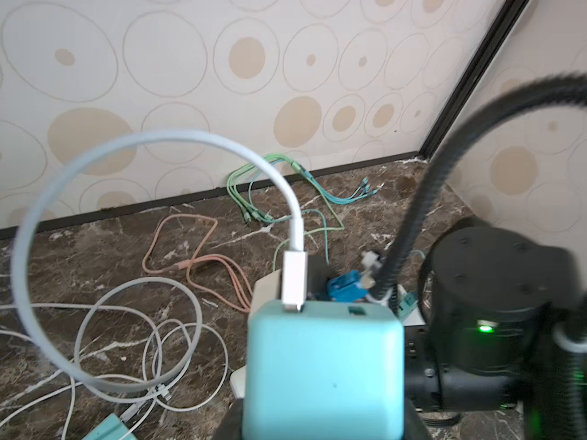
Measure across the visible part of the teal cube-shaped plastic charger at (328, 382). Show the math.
True span ≈ 3.9 cm
Opposite edges: (247, 378), (403, 386)
Span in pixels = √((403 - 247)² + (386 - 378)²) = 156 px
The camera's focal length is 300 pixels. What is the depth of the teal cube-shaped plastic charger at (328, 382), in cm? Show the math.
Distance from the camera = focal length × true span / span in pixels = 300 × 3.9 / 156 = 7.5 cm
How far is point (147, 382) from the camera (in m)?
0.358
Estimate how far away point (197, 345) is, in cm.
40.4
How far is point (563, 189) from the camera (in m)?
0.625
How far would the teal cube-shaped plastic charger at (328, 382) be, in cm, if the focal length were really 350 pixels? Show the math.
Distance from the camera = focal length × true span / span in pixels = 350 × 3.9 / 156 = 8.8 cm
